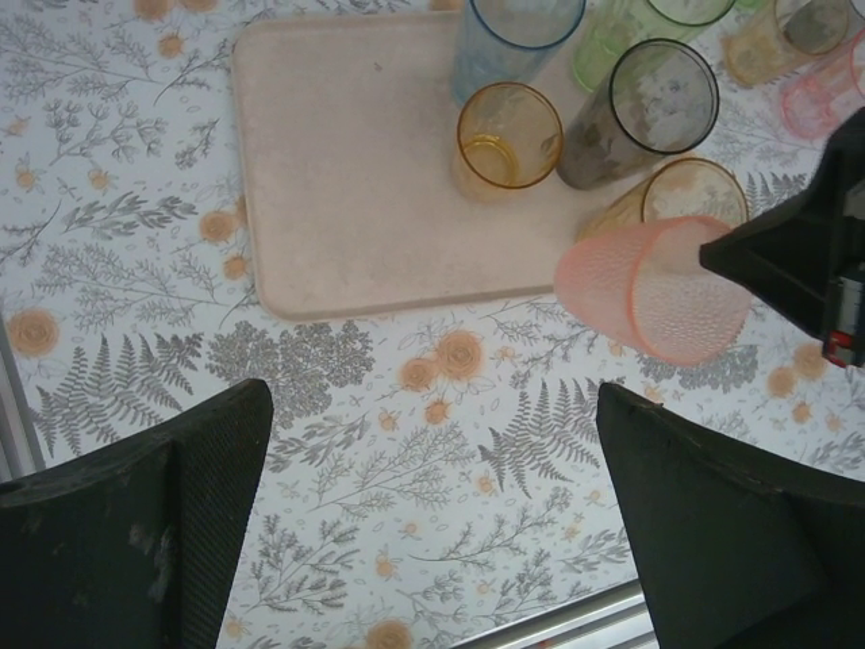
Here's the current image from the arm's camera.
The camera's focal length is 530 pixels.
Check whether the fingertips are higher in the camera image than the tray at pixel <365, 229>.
No.

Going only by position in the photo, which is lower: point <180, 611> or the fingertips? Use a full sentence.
Point <180, 611> is lower in the photo.

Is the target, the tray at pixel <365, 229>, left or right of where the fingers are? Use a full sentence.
Compared with the jaws, the tray at pixel <365, 229> is off to the left.

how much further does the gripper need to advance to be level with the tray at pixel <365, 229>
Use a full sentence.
The fingertips would draw level with the tray at pixel <365, 229> after a forward move of 29.2 cm.

